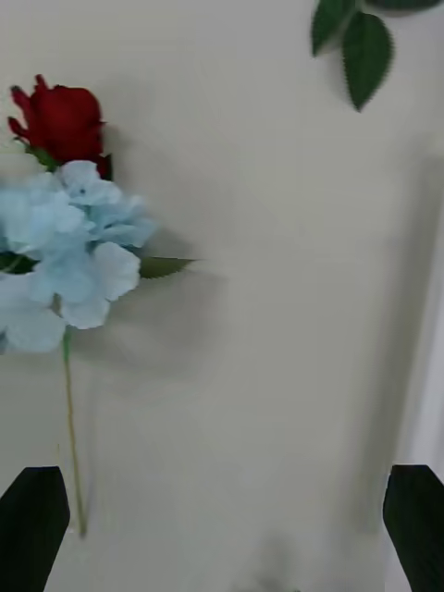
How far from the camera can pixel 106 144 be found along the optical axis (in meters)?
0.353

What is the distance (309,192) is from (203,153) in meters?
0.102

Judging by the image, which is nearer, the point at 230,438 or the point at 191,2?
the point at 230,438

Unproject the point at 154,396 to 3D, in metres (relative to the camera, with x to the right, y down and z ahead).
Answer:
(-0.055, 0.086, 0.316)

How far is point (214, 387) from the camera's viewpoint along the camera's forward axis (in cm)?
30.2

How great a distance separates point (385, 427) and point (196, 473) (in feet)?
0.502

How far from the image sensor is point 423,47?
279 millimetres

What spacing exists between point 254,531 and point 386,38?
40.2 cm

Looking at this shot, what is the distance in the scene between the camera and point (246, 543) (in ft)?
0.931

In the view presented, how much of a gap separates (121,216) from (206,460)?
8.37 inches

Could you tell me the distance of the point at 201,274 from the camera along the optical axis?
1.028 feet

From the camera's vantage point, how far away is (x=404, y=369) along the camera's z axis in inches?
10.35

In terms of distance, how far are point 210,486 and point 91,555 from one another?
0.133m

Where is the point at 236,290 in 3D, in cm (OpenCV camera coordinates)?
(1.6, -0.5, 30.4)

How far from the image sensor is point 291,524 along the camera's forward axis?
0.904 feet

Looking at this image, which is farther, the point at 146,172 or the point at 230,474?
the point at 146,172

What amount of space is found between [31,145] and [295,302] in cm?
25.7

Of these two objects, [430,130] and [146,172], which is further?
[146,172]

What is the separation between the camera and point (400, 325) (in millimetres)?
266

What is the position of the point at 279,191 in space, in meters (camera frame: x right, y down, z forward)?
(0.052, -0.088, 0.301)

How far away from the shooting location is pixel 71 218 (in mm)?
273
